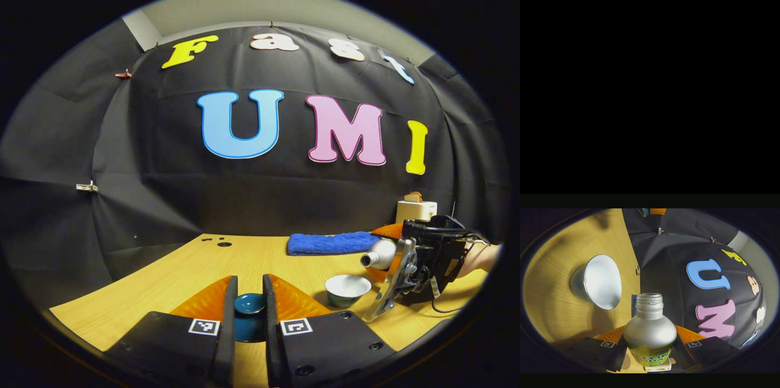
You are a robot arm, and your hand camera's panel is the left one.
Input: Say which is more distant from the camera: the desk at (250, 253) or the point at (356, 225).
Output: point at (356, 225)
Input: What distance is the open teacup at (348, 289) from the camera at (mm)? Number only.
Output: 228
Input: How far is the open teacup at (348, 289) away from the desk at (250, 253) (mm)? Number only.
Output: 337
Input: Please tell me the depth of the point at (124, 267) as seen from the camera. Report lengths in mm. Number only.
Output: 492
